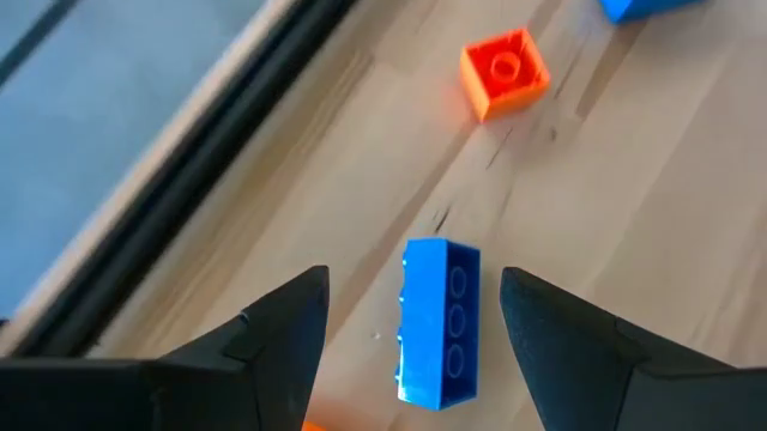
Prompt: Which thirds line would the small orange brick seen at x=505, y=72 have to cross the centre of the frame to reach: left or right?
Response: Left

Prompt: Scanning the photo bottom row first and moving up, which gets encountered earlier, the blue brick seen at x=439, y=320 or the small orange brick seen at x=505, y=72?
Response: The blue brick

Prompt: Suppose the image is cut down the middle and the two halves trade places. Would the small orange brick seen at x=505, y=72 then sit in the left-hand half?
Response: Yes

